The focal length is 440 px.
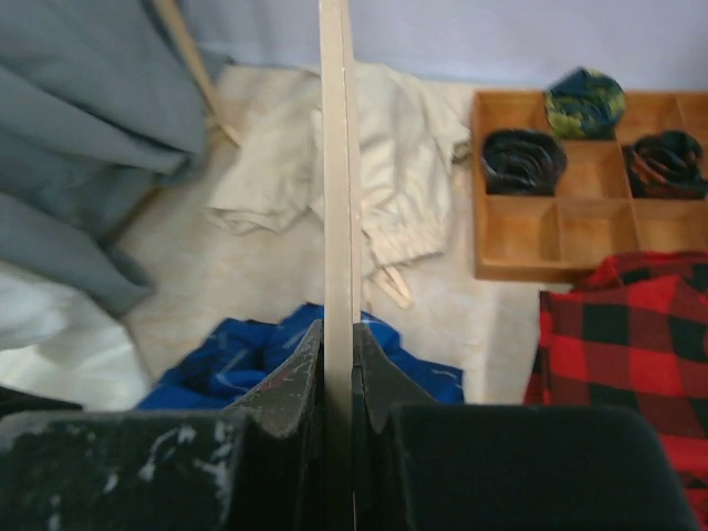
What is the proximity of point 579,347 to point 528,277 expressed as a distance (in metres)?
0.137

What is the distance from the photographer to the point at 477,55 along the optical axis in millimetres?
649

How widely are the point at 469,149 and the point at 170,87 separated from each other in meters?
0.377

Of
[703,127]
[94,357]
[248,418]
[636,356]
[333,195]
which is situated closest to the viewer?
[248,418]

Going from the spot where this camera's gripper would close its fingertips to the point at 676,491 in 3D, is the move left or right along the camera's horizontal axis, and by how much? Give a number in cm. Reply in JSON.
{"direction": "right", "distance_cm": 2.7}

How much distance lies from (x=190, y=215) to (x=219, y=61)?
0.917ft

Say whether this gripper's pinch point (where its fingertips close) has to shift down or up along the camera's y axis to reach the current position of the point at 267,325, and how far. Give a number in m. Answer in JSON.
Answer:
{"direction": "down", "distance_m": 0.035}

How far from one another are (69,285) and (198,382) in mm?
141

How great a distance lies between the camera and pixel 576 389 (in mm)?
352

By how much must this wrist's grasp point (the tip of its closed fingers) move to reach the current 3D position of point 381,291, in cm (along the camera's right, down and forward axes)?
(3.6, 0.7, 37.2)

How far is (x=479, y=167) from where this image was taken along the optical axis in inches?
20.84

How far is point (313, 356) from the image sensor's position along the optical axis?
0.345 feet

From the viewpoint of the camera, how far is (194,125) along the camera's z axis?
1.670 ft

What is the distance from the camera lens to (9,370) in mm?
478

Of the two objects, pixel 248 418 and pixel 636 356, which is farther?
pixel 636 356

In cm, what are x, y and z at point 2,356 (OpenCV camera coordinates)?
(-39.7, 9.9, 48.5)

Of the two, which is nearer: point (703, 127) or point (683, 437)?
point (683, 437)

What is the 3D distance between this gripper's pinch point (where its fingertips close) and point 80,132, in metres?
0.317

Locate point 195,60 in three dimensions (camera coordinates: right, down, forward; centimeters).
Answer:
(-18.9, -24.9, 51.2)

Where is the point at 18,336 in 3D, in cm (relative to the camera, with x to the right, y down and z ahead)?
(-26.8, 5.4, 34.2)

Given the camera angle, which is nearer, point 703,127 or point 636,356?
point 636,356

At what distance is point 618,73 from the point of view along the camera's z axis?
0.629m

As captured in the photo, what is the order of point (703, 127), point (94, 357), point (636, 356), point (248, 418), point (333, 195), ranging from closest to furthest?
point (248, 418) < point (333, 195) < point (636, 356) < point (94, 357) < point (703, 127)

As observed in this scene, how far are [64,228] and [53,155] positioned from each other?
63 millimetres

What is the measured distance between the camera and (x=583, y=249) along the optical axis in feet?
1.709

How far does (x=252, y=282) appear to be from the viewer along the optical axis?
541 mm

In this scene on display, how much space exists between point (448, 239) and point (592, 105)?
0.840 ft
